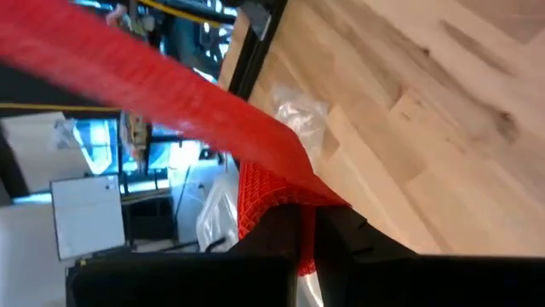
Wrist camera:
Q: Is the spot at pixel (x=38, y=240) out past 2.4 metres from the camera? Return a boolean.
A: true
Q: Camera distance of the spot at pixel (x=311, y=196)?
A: approx. 0.09 metres
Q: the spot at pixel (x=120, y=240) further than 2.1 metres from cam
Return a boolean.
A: true
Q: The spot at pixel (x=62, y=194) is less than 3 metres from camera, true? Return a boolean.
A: false
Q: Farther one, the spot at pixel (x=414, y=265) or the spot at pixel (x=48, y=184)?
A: the spot at pixel (x=48, y=184)
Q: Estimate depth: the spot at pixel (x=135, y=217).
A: approx. 4.63 metres
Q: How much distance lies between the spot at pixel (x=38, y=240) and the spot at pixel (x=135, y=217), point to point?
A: approx. 1.32 metres
